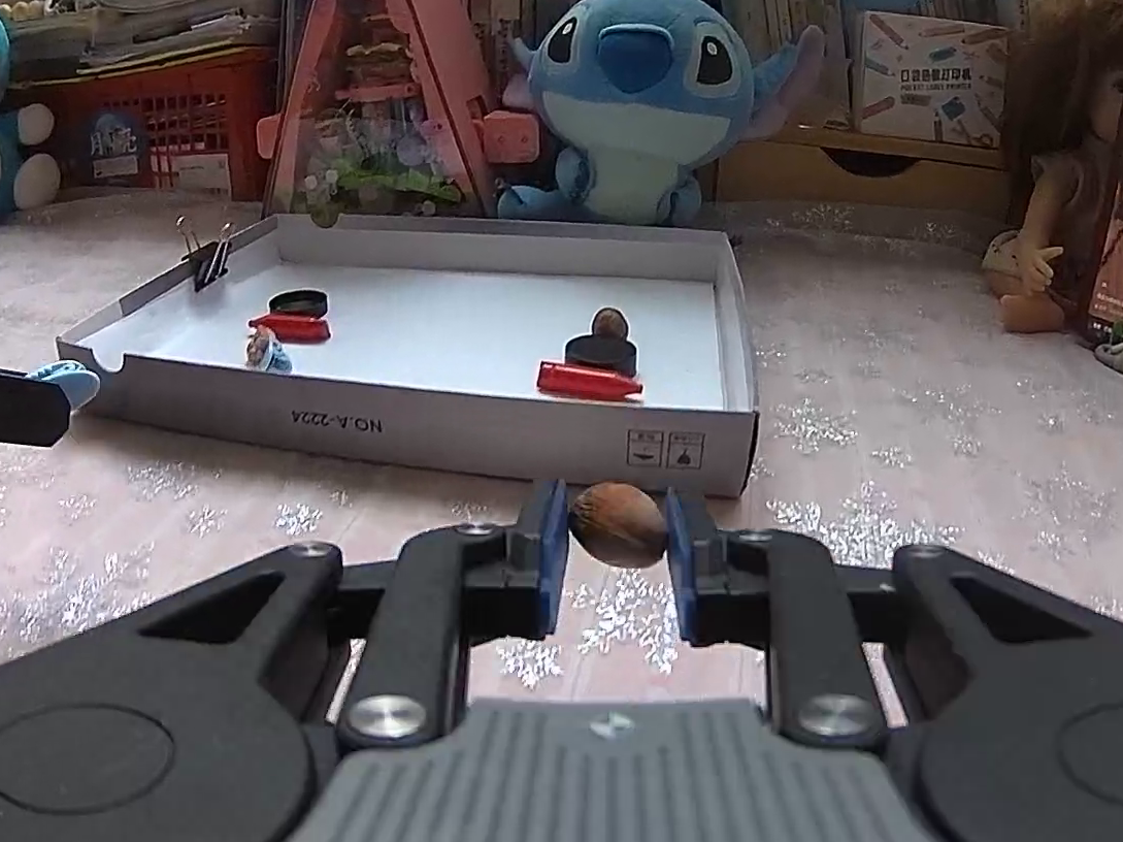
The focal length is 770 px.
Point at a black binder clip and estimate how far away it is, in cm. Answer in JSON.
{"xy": [209, 263], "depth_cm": 40.5}
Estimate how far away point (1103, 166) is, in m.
0.43
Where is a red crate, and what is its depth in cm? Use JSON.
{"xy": [151, 134], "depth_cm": 62.3}
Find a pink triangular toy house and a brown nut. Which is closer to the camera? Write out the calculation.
Pink triangular toy house: pixel (372, 67), depth ≈ 50.6 cm
Brown nut: pixel (620, 523), depth ≈ 12.2 cm
Depths: 12.2 < 50.6
Closer to the camera: brown nut
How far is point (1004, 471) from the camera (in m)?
0.29
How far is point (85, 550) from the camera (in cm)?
21.3
